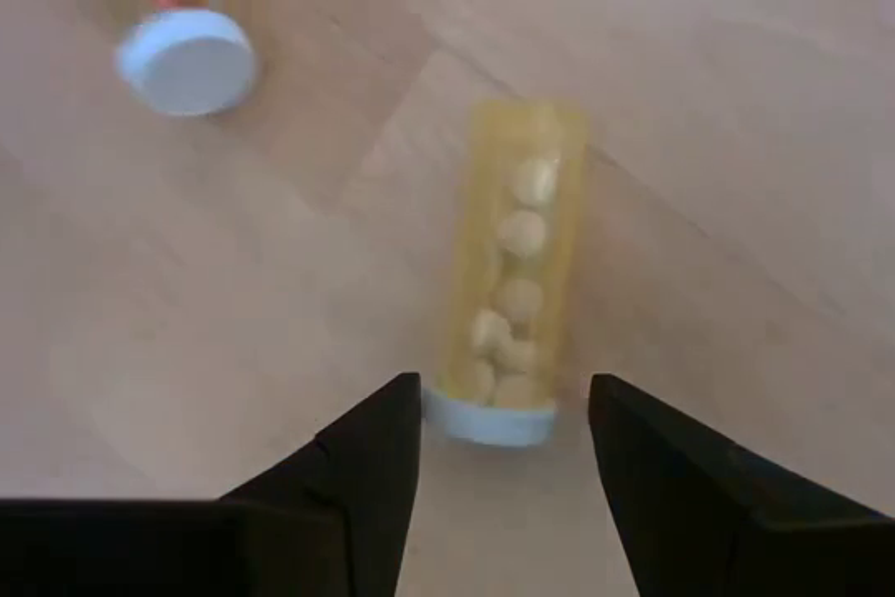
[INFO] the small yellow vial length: 76mm
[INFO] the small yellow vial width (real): 26mm
